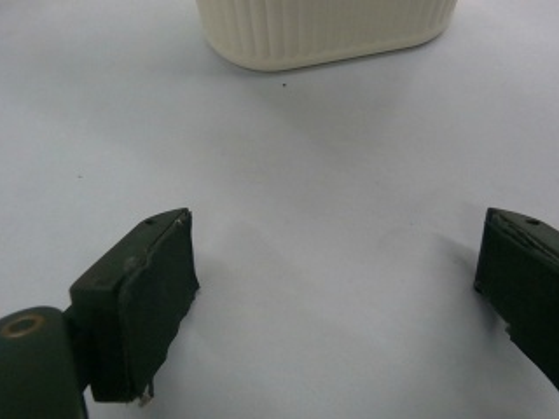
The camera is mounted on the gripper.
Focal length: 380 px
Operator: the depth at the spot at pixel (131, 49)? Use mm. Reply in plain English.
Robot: Relative to the camera, the spot at pixel (131, 49) sits at a depth of 149 mm.
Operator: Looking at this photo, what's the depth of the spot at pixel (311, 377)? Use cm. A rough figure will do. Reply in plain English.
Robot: The spot at pixel (311, 377) appears at a camera distance of 9 cm.
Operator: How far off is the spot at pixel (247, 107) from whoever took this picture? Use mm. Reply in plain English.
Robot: Seen from the camera, the spot at pixel (247, 107) lies at a depth of 133 mm.
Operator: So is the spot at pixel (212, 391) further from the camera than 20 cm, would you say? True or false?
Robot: False.
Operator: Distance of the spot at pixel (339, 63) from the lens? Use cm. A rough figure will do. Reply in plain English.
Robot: Relative to the camera, the spot at pixel (339, 63) sits at a depth of 14 cm.
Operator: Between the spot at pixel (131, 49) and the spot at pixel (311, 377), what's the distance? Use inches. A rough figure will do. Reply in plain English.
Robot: distance from the spot at pixel (131, 49) to the spot at pixel (311, 377) is roughly 5 in
